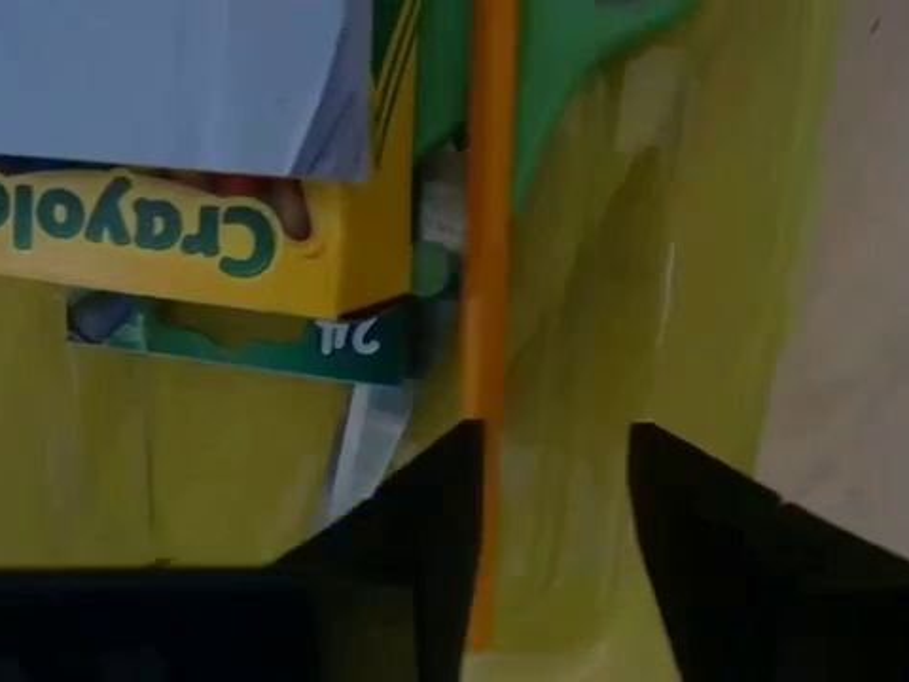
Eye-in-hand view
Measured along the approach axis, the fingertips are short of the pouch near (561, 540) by 2 centimetres.
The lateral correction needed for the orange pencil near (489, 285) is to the left.
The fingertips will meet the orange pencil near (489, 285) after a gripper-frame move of 1 centimetre left, 3 centimetres up and 1 centimetre forward.
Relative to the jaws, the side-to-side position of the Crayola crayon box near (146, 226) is 6 centimetres left.
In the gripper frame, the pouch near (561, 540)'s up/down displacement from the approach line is 3 centimetres down.
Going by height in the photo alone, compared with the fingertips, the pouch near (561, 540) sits lower.
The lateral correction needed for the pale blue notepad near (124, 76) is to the left.
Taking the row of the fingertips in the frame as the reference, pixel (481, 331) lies above it.
